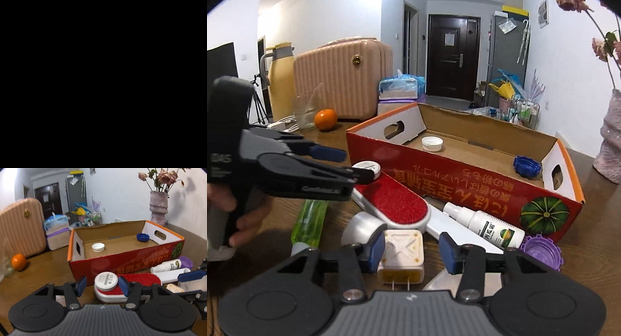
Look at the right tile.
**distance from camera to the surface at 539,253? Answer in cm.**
16.2

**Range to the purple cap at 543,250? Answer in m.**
0.164

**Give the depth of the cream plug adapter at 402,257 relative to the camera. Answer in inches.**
6.0

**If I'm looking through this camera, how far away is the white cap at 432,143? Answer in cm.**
38.1

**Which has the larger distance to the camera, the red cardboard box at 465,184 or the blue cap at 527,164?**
blue cap

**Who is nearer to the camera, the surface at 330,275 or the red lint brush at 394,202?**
surface at 330,275

